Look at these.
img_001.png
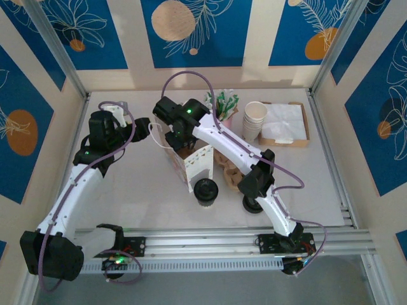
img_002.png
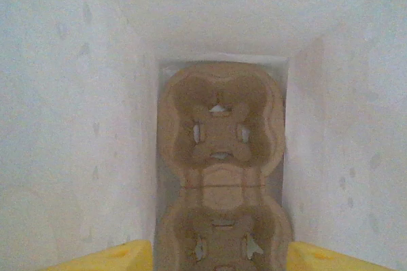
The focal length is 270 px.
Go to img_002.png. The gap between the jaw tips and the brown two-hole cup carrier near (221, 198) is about 126 millimeters.
